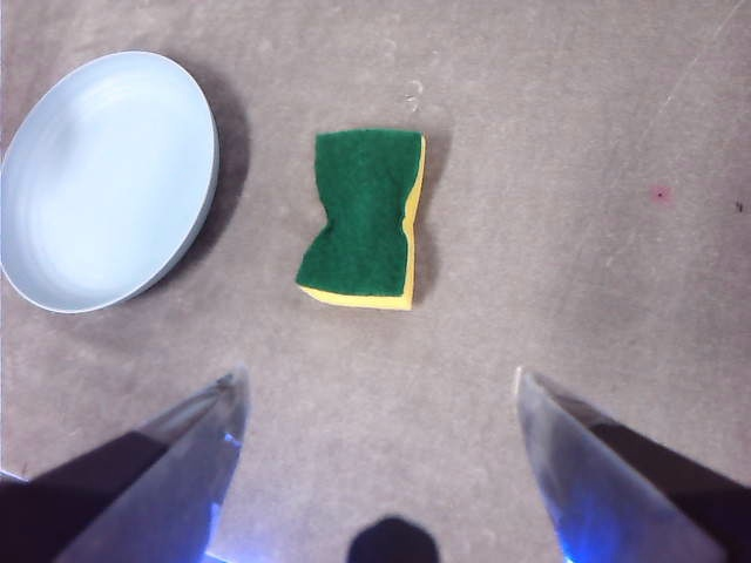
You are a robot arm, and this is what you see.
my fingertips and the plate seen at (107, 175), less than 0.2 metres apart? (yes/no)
no
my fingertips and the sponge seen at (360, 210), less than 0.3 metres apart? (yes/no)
yes
